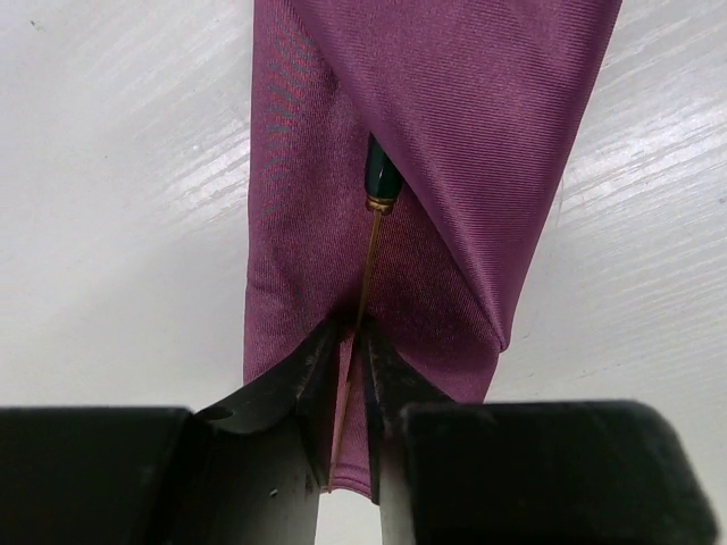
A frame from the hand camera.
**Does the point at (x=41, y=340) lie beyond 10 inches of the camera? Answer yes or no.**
no

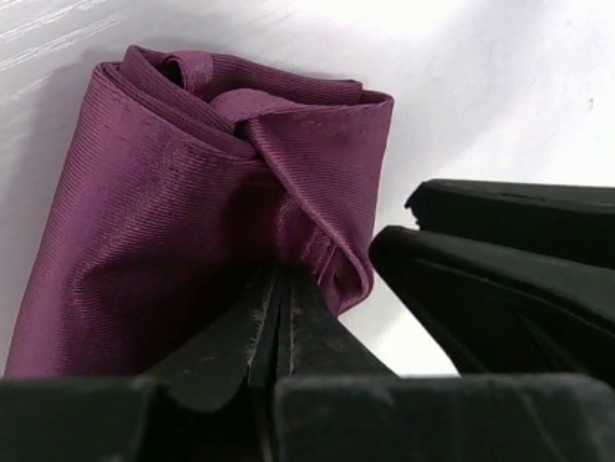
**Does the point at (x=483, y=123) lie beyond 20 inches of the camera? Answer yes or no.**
no

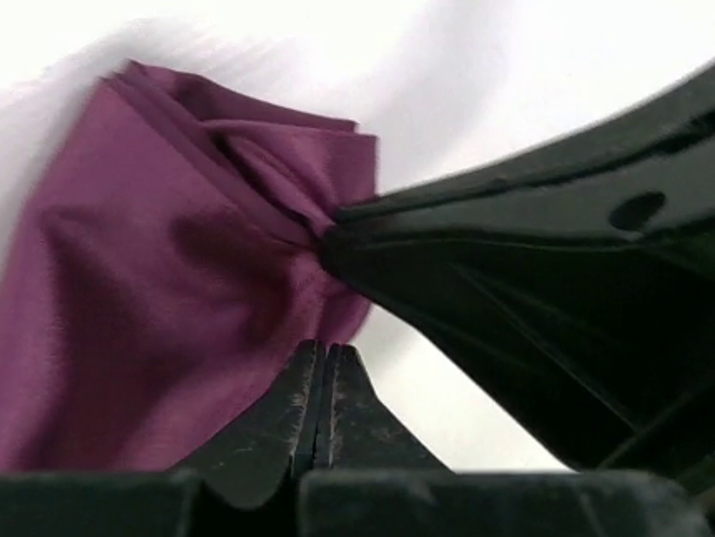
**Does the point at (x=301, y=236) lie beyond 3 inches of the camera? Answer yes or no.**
yes

